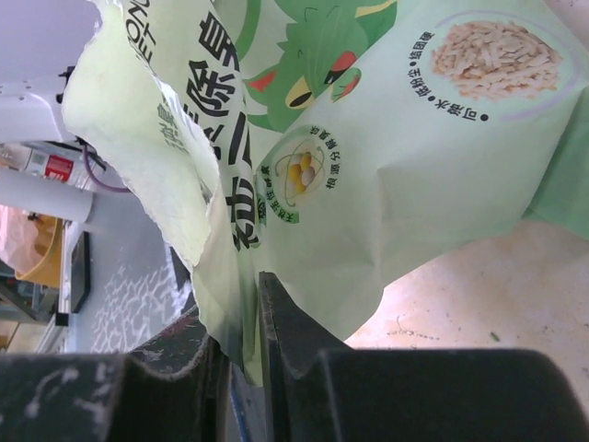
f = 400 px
What depth does the camera see the spot at (151, 354) at?
2.9 inches

Does the spot at (495, 175) appear deeper in the image than the spot at (469, 287)?
no

depth of the spot at (457, 292)
8.6 inches

I want to know how far the spot at (482, 334) is from the camera.
8.0 inches

